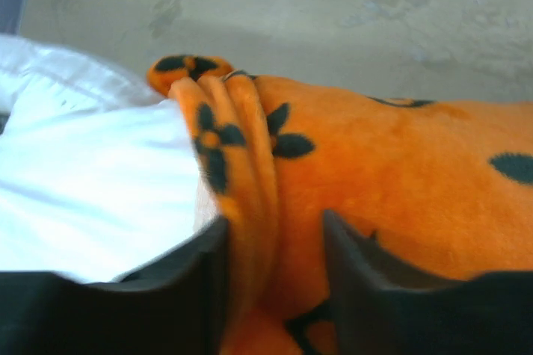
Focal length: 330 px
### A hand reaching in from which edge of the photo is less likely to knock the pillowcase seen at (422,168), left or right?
Left

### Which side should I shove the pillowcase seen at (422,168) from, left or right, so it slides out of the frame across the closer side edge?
Left

